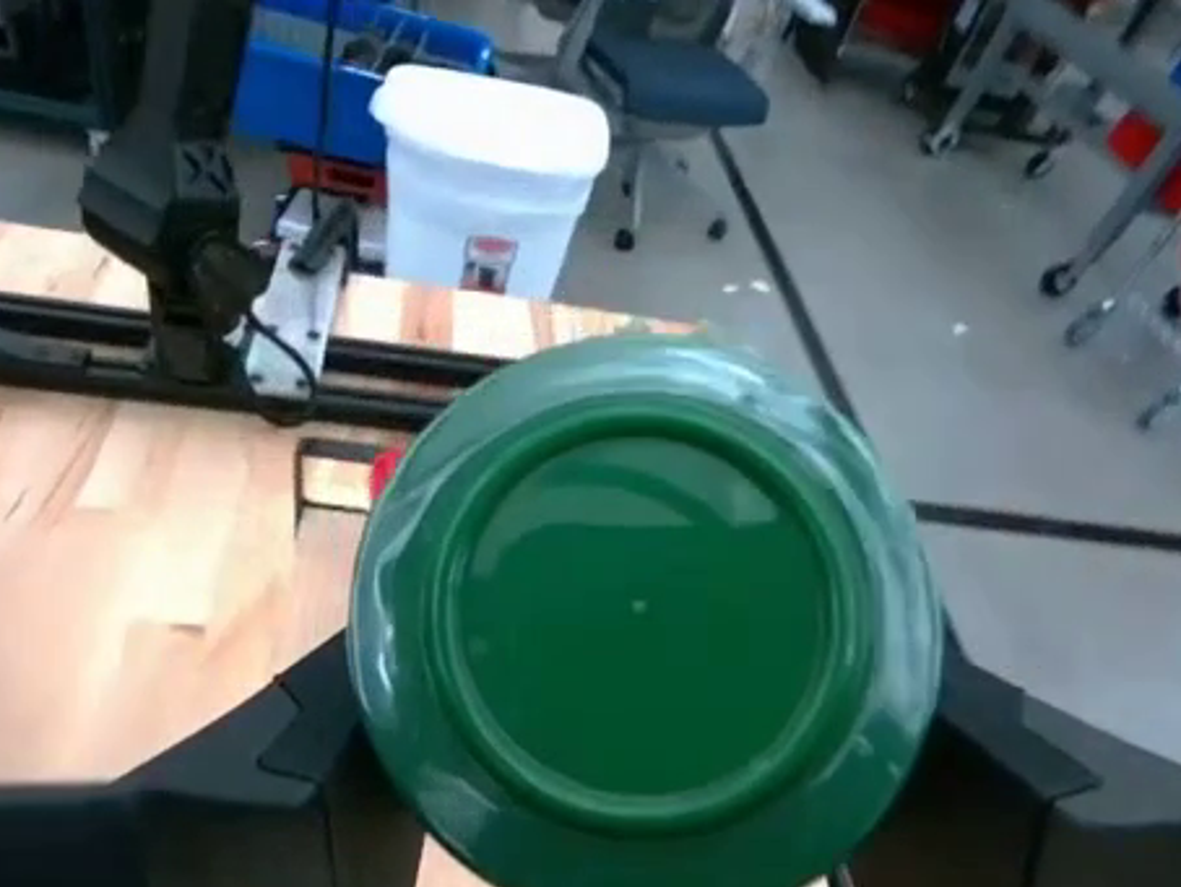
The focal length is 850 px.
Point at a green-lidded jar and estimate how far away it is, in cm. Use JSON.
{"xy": [649, 620], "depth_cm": 6.3}
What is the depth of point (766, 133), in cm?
356.8
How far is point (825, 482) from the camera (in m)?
0.06
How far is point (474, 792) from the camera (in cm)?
6.1
